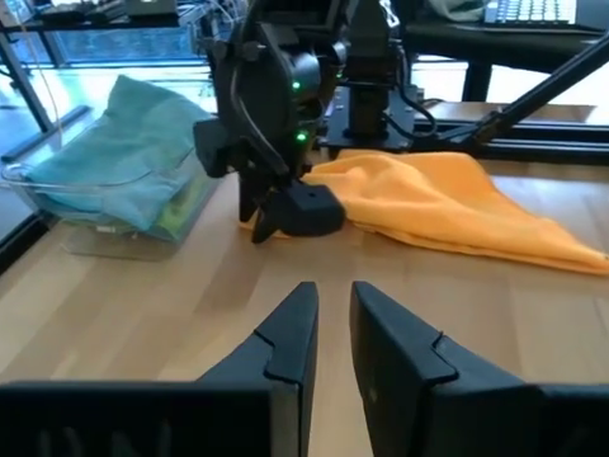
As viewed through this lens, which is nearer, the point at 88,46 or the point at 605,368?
the point at 605,368

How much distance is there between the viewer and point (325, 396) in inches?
12.13

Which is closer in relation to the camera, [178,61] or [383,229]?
[383,229]

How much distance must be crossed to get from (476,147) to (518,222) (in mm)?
159

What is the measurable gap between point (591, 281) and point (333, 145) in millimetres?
336

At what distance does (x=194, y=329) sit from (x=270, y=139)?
0.597ft

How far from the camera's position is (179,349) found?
350mm

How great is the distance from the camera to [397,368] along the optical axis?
0.069 meters

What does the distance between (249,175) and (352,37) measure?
23.6cm

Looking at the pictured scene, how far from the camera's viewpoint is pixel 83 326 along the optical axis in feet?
1.237

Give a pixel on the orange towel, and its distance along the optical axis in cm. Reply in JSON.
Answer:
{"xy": [461, 208], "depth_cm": 43.3}

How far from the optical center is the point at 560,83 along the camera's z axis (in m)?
0.474

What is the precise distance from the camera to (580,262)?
38.5cm

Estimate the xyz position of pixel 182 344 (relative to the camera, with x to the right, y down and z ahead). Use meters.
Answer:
(-0.107, 0.101, 0.354)

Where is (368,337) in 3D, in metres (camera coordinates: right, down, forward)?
(0.013, 0.023, 0.085)

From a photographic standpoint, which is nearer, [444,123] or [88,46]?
[444,123]

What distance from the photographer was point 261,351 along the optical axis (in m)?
0.068

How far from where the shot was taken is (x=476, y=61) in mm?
902
